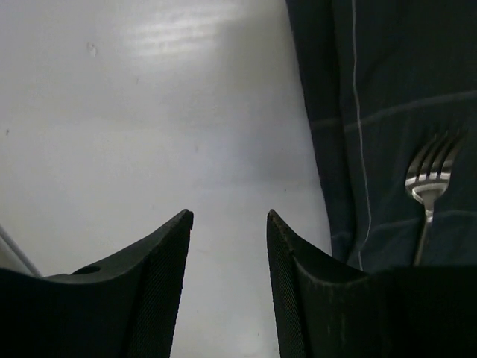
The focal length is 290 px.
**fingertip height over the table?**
2.2in

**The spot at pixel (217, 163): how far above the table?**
0.0in

